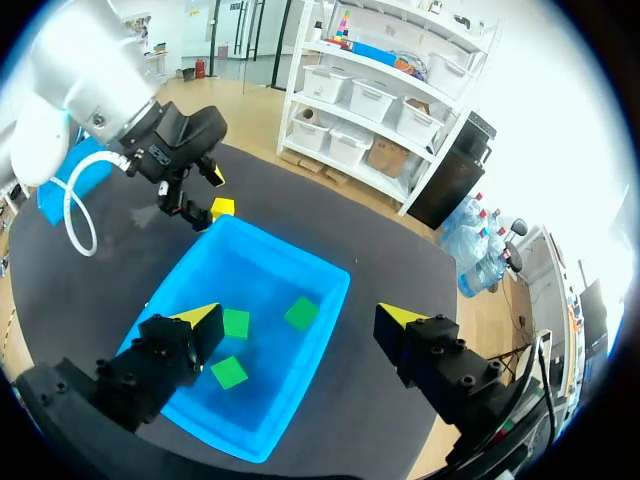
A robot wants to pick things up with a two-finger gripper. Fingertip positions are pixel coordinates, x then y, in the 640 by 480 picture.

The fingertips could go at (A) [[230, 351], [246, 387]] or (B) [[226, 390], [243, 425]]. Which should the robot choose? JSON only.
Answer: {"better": "A", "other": "finger_hits_object"}

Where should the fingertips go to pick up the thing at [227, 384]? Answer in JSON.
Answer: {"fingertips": [[213, 380], [251, 361]]}

